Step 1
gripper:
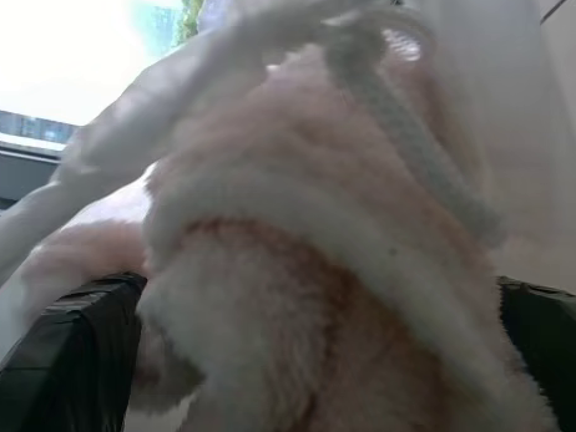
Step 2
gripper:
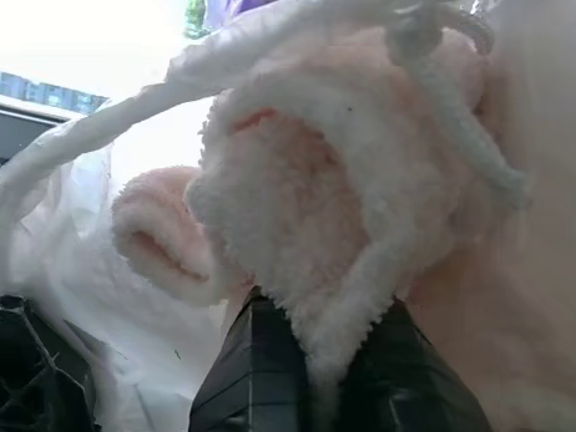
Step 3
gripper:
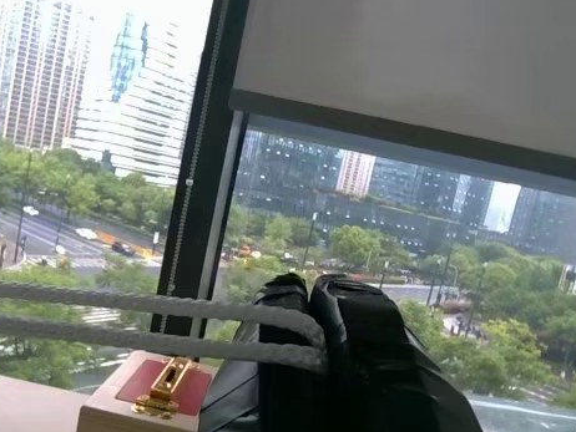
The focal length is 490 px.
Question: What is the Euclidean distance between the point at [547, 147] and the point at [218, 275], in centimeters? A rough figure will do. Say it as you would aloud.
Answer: Fifty-four centimetres

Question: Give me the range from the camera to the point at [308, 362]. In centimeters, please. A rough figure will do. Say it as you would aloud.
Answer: Seven centimetres

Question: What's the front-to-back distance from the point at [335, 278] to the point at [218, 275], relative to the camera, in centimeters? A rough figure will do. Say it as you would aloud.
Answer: Seventy-six centimetres

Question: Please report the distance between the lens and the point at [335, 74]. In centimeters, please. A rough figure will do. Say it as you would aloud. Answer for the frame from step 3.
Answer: Seventy-four centimetres

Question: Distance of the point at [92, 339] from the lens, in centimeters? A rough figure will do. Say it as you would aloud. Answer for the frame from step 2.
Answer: Fifteen centimetres

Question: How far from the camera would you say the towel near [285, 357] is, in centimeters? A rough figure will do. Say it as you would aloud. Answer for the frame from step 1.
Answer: Six centimetres

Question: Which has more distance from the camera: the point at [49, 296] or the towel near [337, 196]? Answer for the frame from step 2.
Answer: The point at [49, 296]

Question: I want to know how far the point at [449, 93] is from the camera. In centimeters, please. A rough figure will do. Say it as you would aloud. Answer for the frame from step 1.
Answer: Nine centimetres

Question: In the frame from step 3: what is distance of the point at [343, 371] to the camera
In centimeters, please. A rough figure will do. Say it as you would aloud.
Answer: Seven centimetres

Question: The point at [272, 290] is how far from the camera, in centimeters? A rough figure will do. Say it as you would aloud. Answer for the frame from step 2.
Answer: Seven centimetres

